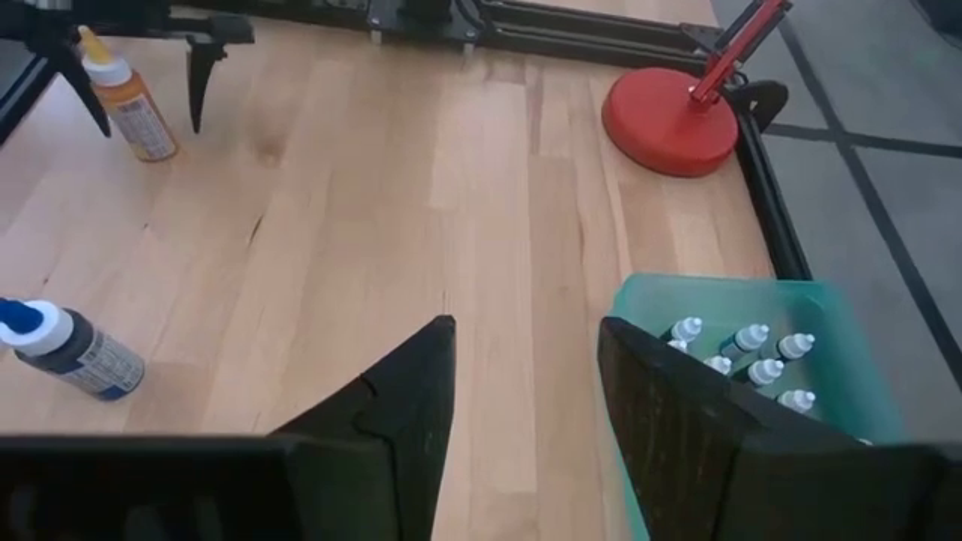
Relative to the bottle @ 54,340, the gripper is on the right.
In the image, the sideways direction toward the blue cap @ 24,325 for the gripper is left.
